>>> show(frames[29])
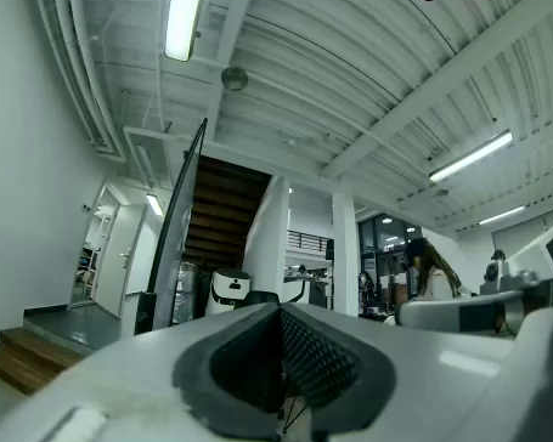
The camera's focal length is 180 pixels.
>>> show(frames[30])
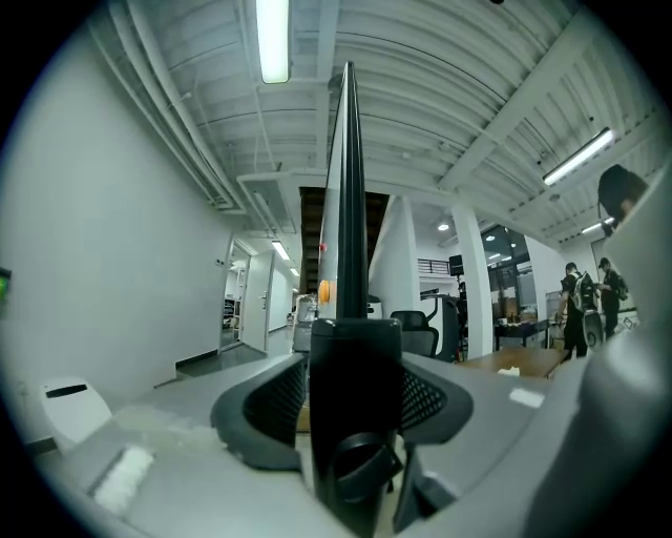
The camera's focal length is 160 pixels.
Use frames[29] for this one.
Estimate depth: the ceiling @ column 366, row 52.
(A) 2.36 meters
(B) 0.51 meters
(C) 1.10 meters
C
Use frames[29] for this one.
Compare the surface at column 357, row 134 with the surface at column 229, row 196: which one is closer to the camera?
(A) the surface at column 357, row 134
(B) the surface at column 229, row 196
A
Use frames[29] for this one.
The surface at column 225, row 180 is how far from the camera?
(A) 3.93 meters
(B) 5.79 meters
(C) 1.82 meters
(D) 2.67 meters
D
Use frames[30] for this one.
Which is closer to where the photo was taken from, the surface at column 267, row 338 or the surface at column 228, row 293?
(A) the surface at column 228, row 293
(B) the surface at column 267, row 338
B
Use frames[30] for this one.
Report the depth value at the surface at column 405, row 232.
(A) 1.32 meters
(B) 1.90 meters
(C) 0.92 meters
B
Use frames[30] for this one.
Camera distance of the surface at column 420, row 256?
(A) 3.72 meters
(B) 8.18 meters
A
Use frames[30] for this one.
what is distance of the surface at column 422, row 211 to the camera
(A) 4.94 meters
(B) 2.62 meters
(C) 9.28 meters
B
